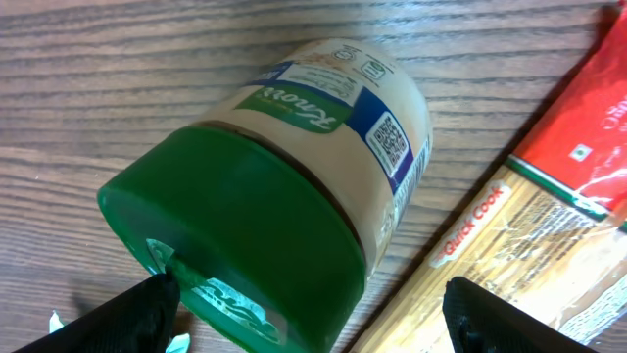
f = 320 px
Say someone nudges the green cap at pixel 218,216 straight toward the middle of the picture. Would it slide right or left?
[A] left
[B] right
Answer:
[B] right
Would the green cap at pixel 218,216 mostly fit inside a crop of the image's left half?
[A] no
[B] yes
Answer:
[B] yes
